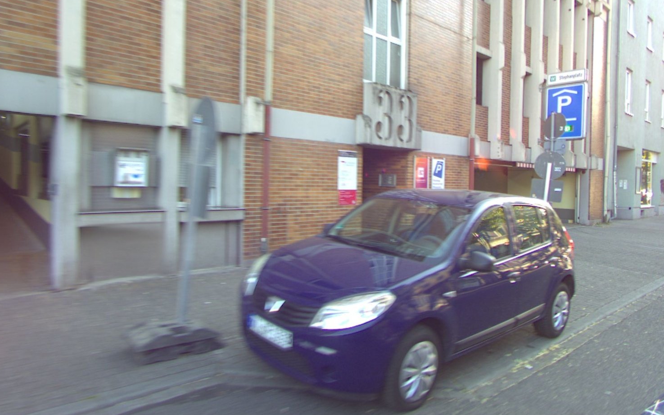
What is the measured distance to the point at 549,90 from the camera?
14041 mm

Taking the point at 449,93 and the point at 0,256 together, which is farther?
the point at 449,93

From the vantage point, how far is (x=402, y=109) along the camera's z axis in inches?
364

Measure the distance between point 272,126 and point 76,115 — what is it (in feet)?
9.76

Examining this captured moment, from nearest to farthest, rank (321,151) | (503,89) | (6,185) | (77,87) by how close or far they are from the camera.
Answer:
1. (77,87)
2. (321,151)
3. (6,185)
4. (503,89)

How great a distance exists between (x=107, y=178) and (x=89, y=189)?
0.96 ft

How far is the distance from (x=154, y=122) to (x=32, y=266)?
2553 mm

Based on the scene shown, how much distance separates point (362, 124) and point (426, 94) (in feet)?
7.86

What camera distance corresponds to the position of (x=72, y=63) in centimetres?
508

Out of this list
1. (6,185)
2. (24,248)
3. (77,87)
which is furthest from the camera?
(6,185)

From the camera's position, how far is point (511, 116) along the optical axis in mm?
13426

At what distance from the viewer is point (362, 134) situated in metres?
8.60

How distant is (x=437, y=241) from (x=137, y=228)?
398 cm

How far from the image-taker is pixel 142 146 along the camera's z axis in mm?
6183

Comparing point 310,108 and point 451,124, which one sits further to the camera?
point 451,124

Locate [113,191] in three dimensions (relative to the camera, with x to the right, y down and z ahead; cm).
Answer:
(-298, -21, 588)

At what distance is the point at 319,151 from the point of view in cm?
805

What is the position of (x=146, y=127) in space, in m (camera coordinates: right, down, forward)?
(-2.64, -1.10, 6.14)

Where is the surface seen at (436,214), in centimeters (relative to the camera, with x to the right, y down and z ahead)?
(116, 7, 510)

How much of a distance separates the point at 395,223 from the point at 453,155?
6.31 metres

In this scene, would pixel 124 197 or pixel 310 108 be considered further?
pixel 310 108

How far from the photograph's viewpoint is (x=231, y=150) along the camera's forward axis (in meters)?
7.00

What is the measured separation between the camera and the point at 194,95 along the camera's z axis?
6491mm
